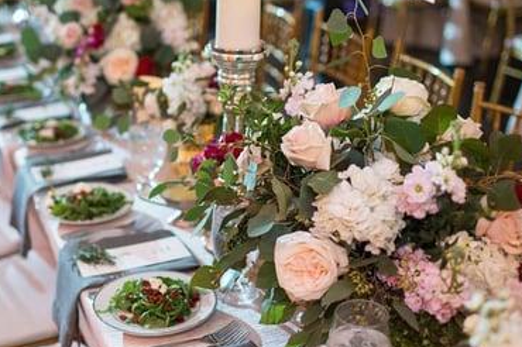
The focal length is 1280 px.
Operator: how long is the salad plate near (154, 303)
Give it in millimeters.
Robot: 194 millimeters
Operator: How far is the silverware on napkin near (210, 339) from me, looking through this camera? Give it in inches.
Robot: 78.3 inches
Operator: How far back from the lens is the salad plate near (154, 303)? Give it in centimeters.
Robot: 203.2 centimeters
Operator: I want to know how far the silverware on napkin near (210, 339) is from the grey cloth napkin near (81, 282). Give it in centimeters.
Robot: 29.1 centimeters
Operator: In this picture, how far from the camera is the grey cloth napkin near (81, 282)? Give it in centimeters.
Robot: 216.3 centimeters
